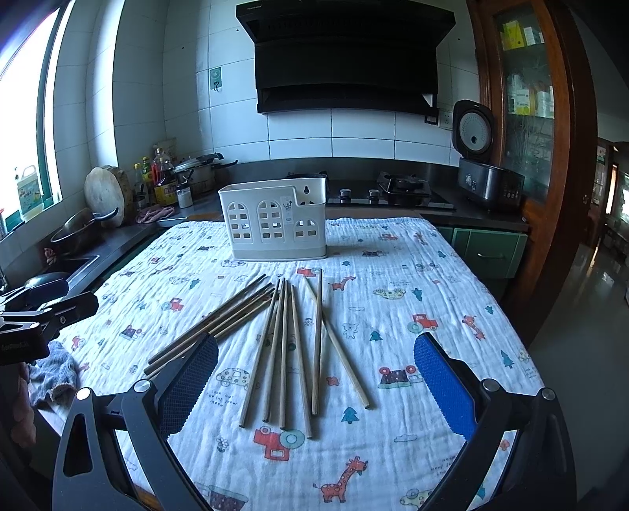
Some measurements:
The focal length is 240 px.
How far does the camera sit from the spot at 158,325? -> 30.8 cm
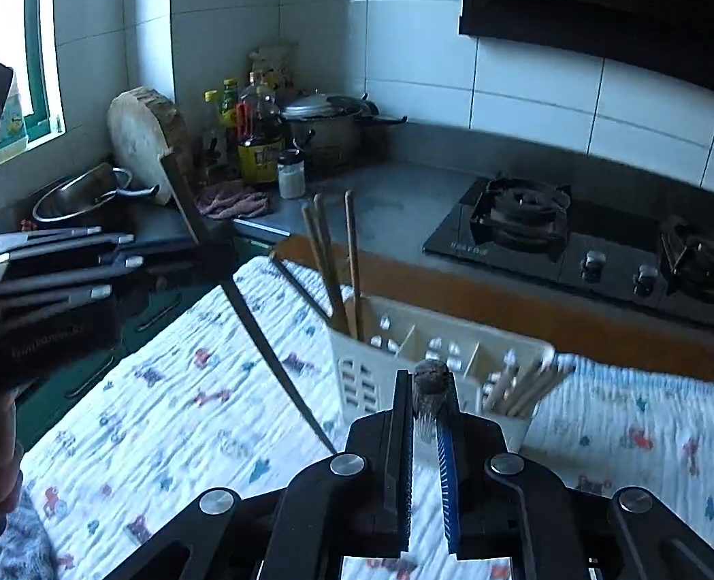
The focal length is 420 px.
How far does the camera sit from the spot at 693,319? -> 56.7 cm
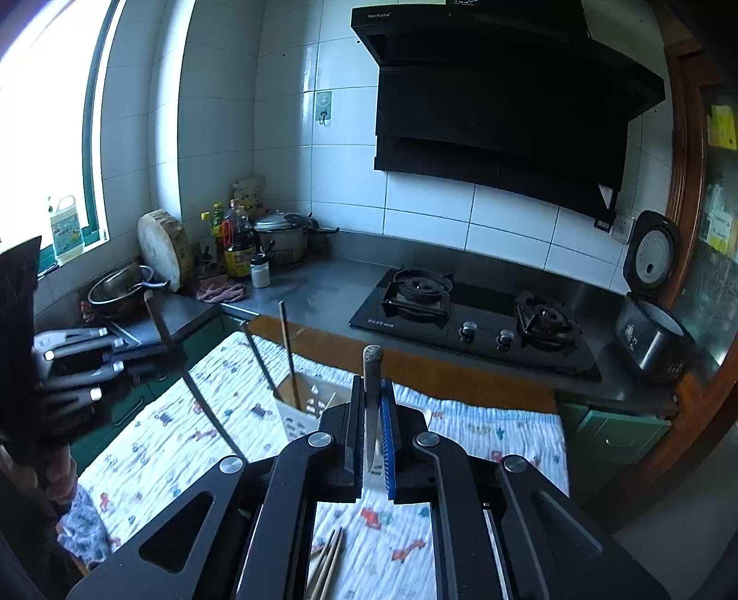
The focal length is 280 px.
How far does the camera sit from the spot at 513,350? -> 70.2 cm
